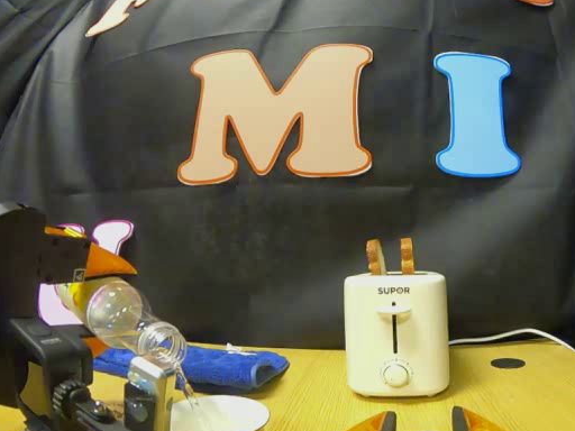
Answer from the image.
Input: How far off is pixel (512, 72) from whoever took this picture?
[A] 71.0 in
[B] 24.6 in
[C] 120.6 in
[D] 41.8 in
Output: [B] 24.6 in
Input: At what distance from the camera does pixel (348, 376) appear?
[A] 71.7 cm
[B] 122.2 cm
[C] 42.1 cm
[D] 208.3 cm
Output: [C] 42.1 cm
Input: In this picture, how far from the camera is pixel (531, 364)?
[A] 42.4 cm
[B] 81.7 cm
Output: [A] 42.4 cm
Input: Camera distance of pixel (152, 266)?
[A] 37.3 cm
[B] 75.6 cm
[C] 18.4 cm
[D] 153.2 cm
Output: [B] 75.6 cm
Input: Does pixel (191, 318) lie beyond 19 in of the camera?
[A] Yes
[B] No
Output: [A] Yes
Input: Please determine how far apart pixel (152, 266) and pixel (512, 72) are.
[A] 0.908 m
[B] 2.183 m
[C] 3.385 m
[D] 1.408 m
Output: [A] 0.908 m
